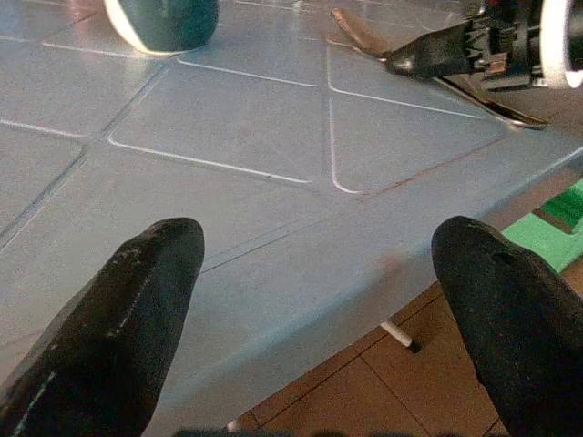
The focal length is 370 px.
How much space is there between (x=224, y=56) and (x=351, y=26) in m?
0.12

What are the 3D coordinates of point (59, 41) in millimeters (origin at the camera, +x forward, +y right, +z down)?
(268, -174, -129)

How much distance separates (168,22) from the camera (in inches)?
9.29

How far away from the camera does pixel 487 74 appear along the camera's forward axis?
0.735 ft

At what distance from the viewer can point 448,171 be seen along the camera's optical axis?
0.18 meters

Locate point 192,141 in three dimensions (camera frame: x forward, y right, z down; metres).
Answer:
(0.182, -0.051, -0.037)

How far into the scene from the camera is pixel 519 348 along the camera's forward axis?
6.7 centimetres

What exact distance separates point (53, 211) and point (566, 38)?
247mm

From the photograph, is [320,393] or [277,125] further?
[320,393]

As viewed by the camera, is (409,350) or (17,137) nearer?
(17,137)

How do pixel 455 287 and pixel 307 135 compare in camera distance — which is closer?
pixel 455 287

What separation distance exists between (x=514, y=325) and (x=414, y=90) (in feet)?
0.72

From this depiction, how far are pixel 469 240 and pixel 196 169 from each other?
119mm

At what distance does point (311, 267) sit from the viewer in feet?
0.43

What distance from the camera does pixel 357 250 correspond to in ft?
0.46

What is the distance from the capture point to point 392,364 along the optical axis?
838 millimetres

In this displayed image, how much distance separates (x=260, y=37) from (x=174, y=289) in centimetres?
28.0

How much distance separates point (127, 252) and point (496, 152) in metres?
0.20

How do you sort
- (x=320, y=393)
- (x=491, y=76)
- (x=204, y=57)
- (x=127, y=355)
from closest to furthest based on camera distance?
(x=127, y=355) → (x=491, y=76) → (x=204, y=57) → (x=320, y=393)

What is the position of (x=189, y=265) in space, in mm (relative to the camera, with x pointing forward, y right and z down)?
(93, -27, 12)

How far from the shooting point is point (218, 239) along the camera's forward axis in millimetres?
135

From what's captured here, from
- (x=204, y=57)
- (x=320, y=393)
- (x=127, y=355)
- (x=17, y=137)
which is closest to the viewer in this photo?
(x=127, y=355)

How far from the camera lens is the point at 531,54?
0.653ft
